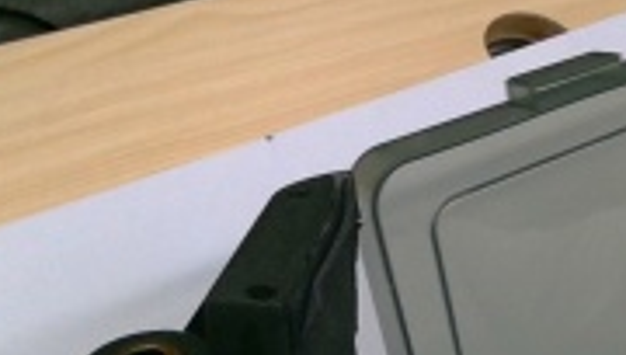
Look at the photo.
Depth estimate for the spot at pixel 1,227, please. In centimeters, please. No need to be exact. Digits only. 27
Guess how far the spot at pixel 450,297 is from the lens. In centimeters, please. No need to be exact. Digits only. 14
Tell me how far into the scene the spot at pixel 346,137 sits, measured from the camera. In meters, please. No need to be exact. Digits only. 0.29
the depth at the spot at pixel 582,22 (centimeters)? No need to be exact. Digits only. 37
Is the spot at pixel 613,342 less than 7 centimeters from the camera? Nope
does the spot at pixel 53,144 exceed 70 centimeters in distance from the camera Nope
